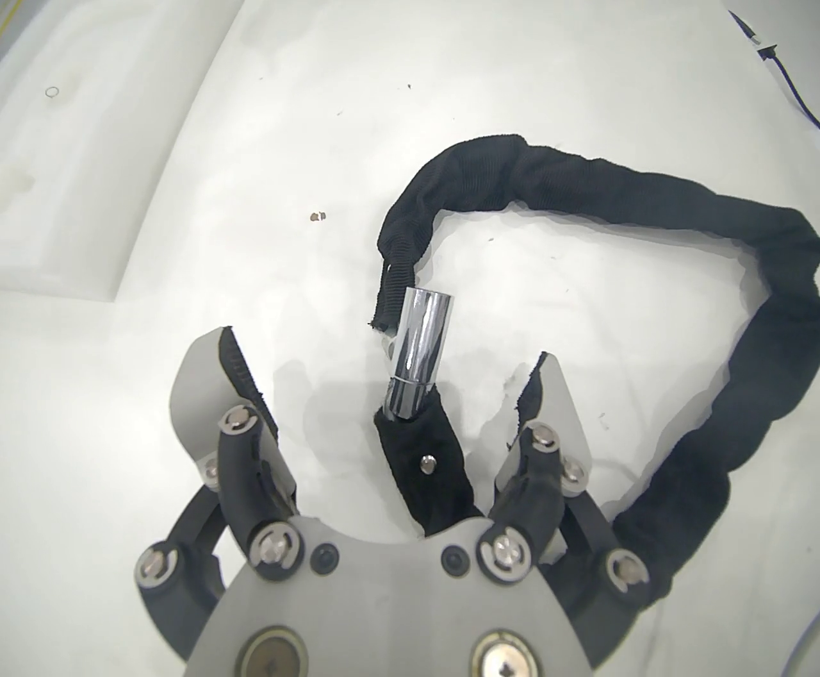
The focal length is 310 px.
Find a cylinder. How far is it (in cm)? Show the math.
Location: (425, 311)
Opposite edges: (400, 418), (430, 291)
Size in pixels = sqrt((430 - 400)**2 + (418 - 291)**2) = 130 px
Physical size ~ 4.7 cm
Depth = focal length * physical size / size in pixels = 310 * 4.7 / 130 = 11.2 cm
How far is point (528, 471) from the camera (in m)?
0.078
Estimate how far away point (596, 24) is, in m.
0.177
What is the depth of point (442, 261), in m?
0.155
